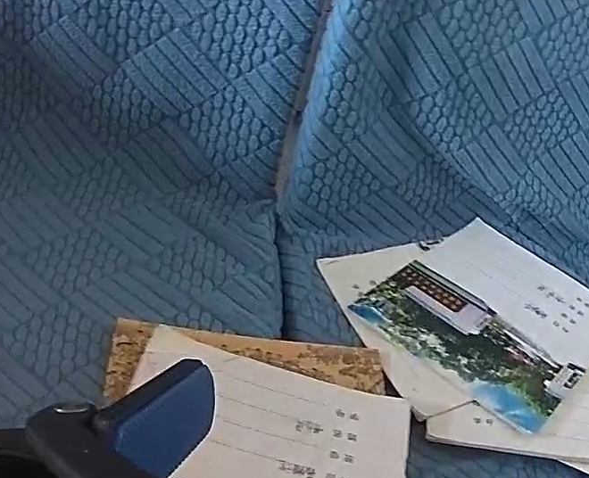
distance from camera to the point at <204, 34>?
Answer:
About 50.6 cm.
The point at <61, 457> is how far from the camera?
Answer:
About 8.5 cm.
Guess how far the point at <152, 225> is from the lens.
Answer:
About 53.9 cm.
